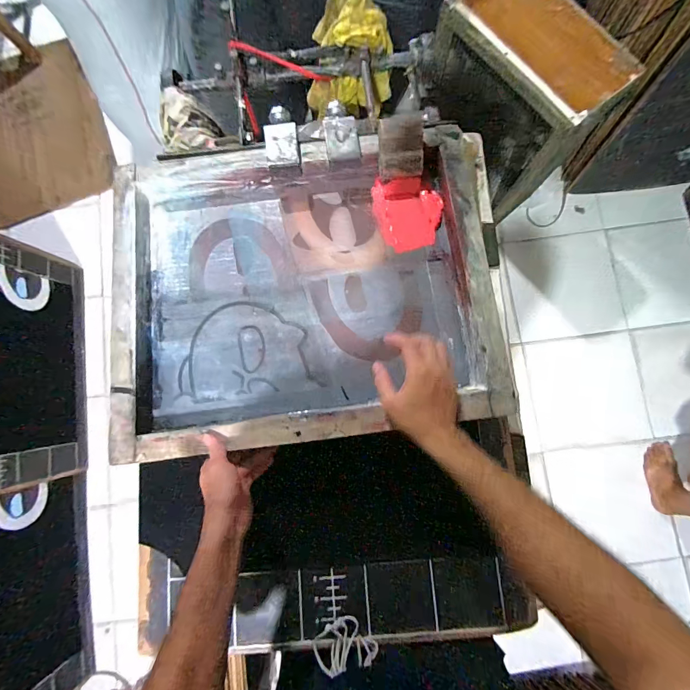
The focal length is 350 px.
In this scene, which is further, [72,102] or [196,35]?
[72,102]

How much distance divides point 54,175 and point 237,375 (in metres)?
1.84

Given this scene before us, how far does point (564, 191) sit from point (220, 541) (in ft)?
5.30

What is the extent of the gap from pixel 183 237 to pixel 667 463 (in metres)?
1.66

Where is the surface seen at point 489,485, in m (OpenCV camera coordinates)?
(0.150, 0.146, 0.360)

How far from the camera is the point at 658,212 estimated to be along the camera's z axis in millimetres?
1321

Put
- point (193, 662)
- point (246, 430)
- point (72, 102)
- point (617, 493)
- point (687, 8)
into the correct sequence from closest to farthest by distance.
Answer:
point (193, 662)
point (246, 430)
point (687, 8)
point (617, 493)
point (72, 102)

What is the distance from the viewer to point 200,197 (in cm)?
61.4

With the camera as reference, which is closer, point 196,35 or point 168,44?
point 196,35

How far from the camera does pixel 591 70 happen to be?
86.3 cm

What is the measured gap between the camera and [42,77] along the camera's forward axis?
158.6 centimetres

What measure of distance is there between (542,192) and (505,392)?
4.281ft

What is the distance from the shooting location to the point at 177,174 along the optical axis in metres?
0.58

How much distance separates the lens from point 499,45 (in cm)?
85.3

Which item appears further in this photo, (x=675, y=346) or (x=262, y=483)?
(x=675, y=346)

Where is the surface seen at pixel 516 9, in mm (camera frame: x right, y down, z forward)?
(443, -864, 896)

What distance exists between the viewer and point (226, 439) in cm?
48.8

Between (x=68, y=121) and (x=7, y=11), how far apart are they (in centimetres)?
41.4

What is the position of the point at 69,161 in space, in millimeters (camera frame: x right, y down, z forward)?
(-1314, -877, 1659)

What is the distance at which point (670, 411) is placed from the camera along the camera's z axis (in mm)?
1304

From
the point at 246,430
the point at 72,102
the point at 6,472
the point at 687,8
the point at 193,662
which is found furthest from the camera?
the point at 72,102

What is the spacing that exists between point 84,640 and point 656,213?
2612 mm

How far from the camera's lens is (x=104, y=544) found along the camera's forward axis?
128.8 centimetres
